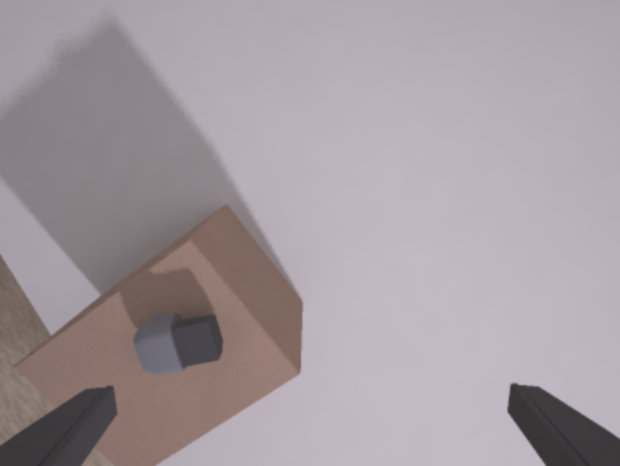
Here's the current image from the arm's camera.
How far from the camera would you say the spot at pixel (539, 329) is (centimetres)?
28.2 cm
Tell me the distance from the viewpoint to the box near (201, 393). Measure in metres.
0.196 m
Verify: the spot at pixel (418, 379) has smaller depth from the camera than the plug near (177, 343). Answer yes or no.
no
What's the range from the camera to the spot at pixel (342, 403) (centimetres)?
29.6 cm
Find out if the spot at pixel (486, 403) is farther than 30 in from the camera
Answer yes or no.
no
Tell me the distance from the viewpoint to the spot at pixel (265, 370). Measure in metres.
0.193 m
